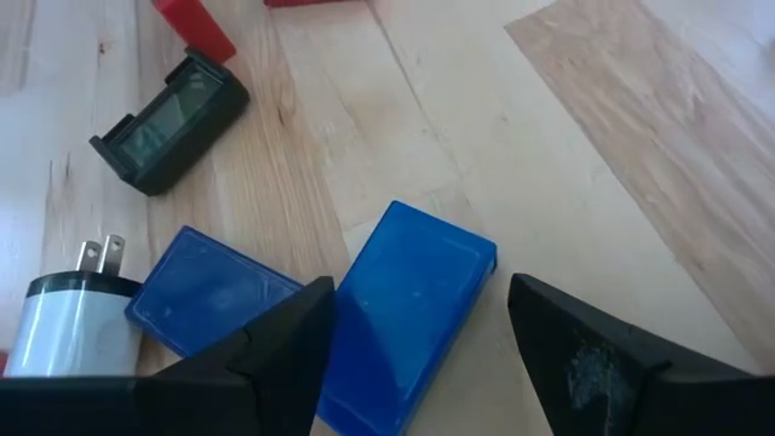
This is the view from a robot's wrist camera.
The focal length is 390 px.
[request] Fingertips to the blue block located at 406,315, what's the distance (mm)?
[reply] Approximately 14 mm
